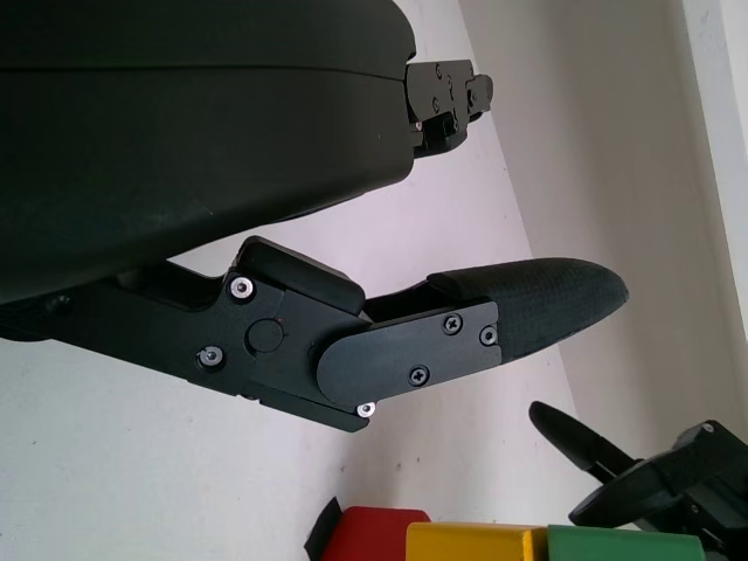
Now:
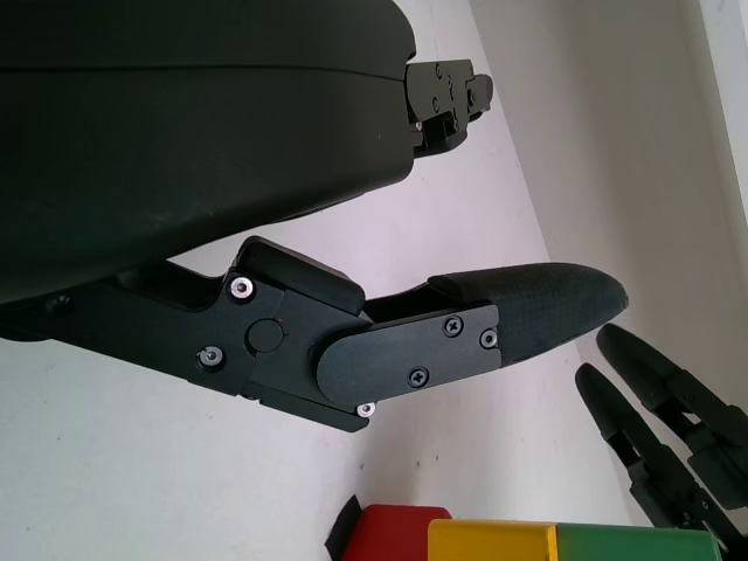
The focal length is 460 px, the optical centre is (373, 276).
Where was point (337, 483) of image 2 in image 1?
[317, 485]
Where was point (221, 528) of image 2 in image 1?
[200, 531]
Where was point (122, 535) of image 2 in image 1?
[99, 539]
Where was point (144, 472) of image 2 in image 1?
[123, 475]
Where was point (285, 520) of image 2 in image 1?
[265, 523]
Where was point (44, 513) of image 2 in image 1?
[19, 518]
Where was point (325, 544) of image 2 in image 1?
[304, 546]
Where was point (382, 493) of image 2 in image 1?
[363, 496]
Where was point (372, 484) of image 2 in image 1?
[352, 486]
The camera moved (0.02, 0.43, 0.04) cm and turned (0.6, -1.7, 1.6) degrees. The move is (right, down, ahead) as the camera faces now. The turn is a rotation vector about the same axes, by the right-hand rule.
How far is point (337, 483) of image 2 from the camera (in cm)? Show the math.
In image 1: (317, 485)
Lens distortion: small
With the camera's turn undone = (317, 485) rotated by (-0.6, 1.7, -1.6) degrees = (336, 492)
Disparity in y = 492 − 483 = 9 px, too small to triangulate
Depth by eye ≈ 22.3 cm
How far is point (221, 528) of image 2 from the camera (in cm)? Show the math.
In image 1: (200, 531)
Lens distortion: small
With the camera's turn undone = (200, 531) rotated by (-0.6, 1.7, -1.6) degrees = (222, 539)
Disparity in y = 539 − 528 = 11 px
Pixels from centre = 539 − 276 = 263 px
Depth = (focal length × move down − pixels from centre × move ahead) / disparity = (460 × 0.43 − 263 × 0.04) / 11 = (197.8 − 10.52) / 11 = 187.28 / 11 = 17.0 cm
